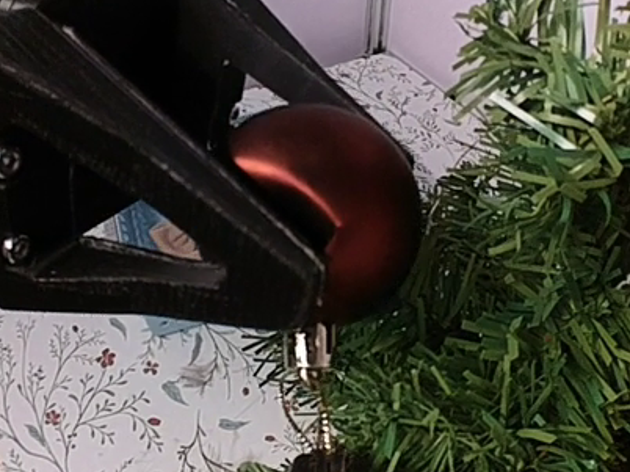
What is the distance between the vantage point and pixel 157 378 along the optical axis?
457 millimetres

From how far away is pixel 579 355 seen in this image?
0.11 m

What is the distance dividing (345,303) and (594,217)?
0.198 ft

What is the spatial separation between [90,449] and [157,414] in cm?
6.8

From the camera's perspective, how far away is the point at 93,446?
407 millimetres

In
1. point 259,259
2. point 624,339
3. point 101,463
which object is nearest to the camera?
point 259,259

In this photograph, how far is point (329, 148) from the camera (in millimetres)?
94

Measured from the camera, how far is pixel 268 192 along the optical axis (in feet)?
0.30

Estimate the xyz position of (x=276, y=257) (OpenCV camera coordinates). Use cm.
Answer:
(-0.6, 0.3, 8.4)

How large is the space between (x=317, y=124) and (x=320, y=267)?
0.03 meters

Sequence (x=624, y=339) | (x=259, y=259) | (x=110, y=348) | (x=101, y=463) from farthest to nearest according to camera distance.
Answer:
(x=110, y=348) > (x=101, y=463) > (x=624, y=339) > (x=259, y=259)

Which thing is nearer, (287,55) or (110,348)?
(287,55)

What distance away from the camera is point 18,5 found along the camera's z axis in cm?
9.2

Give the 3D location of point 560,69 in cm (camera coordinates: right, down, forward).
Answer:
(5.1, -3.4, 9.8)

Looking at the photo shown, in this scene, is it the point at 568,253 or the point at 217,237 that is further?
the point at 568,253

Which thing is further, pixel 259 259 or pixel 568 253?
pixel 568 253

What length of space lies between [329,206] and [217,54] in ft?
0.22

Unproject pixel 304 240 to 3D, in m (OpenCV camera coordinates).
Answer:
(-0.002, 0.001, 0.087)

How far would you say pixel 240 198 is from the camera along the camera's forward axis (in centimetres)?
8.5

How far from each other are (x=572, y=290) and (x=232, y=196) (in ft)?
0.28

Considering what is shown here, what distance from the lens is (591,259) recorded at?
0.12m

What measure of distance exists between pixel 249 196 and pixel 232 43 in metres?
0.06

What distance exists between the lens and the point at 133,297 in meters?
0.10
